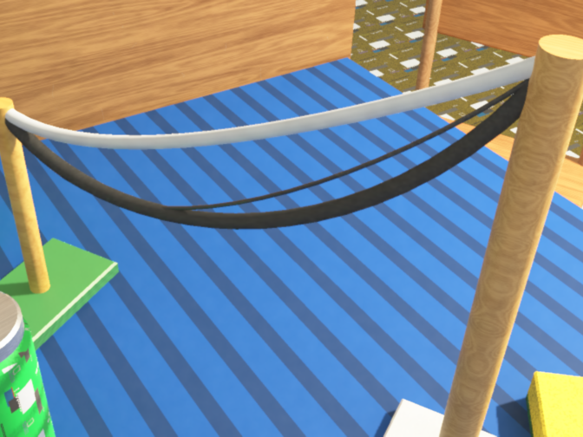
Looking through the camera, the spot at (6,296) is about 0.50 m away.
Along the optical axis, the spot at (296,390) is offset behind the spot at (19,329) by 0.15 m.
Between the spot at (9,384) and the spot at (560,404), the more distant from the lens is the spot at (560,404).
